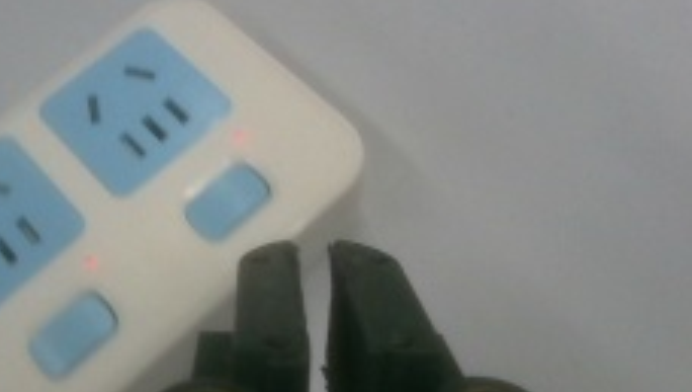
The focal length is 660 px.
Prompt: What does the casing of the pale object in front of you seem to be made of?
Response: Hard plastic

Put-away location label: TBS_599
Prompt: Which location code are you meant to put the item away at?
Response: TBS_599

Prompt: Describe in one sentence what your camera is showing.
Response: A white power strip with blue sockets and blue switches lies on a plain grey surface, with my dark gripper fingers in front of it.

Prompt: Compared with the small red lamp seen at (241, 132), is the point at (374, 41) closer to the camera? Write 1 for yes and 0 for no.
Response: 0

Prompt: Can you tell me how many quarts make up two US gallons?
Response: Two US gallons make eight quarts.

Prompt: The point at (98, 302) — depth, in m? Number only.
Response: 0.130

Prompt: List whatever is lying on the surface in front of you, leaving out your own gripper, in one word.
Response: Powerstrip

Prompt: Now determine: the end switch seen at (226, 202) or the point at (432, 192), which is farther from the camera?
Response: point at (432, 192)

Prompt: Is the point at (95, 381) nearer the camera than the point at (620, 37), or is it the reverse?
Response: point at (95, 381)

